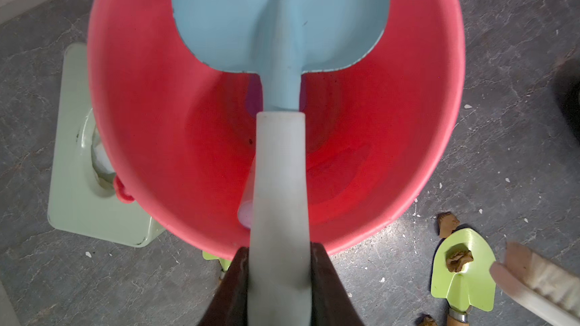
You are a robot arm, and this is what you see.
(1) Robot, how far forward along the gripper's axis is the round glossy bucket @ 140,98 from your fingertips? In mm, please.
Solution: 79
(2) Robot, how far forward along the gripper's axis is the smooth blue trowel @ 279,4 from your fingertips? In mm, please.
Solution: 37
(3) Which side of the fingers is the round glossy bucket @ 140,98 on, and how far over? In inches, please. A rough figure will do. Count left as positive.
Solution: +4
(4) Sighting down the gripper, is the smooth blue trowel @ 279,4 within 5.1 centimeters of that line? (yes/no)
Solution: no
